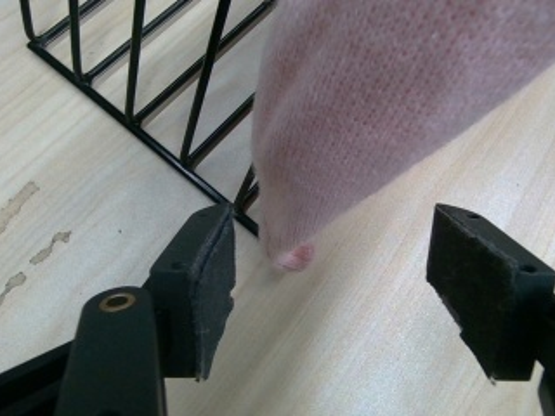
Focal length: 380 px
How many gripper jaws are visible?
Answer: Two gripper jaws are visible.
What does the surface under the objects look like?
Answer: It is a pale surface with a light wood grain pattern.
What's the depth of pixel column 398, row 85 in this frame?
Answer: Around 63 millimetres.
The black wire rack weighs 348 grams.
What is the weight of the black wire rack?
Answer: 348 grams
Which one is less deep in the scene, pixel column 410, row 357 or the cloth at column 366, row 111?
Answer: The cloth at column 366, row 111.
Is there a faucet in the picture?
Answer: No, there isn't.
